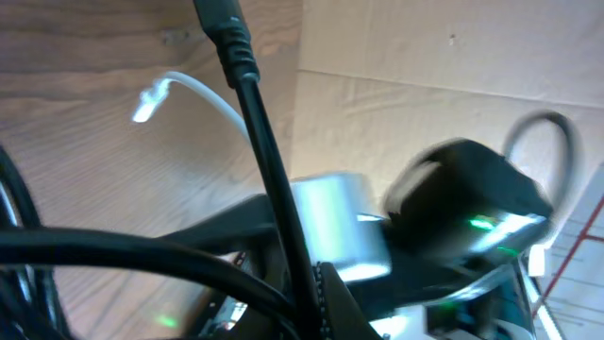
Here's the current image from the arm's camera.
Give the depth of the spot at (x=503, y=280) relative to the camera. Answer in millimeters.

214

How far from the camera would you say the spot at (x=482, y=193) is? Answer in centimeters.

15.2

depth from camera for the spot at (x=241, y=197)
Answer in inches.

23.7

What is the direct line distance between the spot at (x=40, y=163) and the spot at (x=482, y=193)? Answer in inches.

11.1

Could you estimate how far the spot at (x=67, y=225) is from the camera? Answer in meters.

0.242

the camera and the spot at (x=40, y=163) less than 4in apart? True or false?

False.

